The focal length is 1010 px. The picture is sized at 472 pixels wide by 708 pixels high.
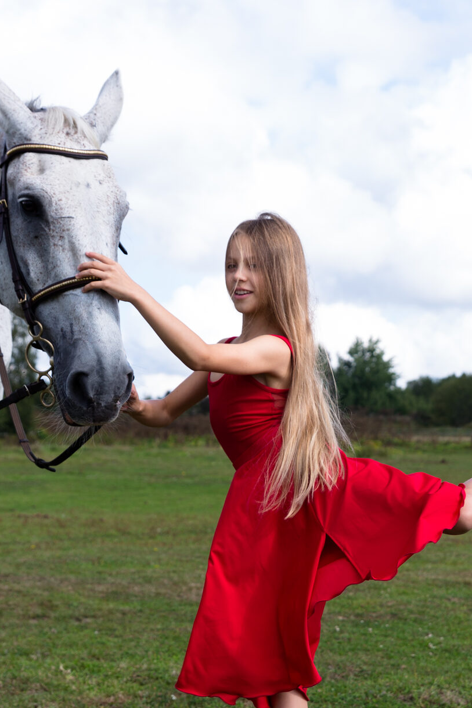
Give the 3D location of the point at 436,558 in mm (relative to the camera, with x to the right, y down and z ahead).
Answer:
(2738, 2799, 13634)

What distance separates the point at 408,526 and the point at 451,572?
892cm

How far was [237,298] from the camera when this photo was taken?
12.3 feet

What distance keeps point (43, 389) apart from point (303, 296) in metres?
1.01

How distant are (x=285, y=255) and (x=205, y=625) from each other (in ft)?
4.49

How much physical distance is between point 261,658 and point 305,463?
707 mm

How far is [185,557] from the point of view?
12.9 metres

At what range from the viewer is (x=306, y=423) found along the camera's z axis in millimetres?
3621

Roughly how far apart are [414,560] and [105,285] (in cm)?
1106

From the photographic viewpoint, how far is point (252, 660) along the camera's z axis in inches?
138

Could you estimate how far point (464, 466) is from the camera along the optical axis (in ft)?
98.9

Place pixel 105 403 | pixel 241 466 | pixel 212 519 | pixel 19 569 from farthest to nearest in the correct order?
pixel 212 519, pixel 19 569, pixel 241 466, pixel 105 403

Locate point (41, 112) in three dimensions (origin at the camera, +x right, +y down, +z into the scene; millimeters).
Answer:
(-723, -897, 3861)

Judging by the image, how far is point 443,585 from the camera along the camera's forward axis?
433 inches

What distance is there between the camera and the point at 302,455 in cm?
357

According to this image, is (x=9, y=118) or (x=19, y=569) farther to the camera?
(x=19, y=569)

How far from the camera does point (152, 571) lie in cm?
1164

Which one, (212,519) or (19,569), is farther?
(212,519)

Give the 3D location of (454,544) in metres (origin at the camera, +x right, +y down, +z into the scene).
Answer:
(3.36, 2.93, 15.30)

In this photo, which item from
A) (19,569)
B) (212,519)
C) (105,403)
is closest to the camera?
(105,403)

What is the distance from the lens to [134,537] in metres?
15.1

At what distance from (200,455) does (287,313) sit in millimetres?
30132

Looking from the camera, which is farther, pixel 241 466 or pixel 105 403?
pixel 241 466
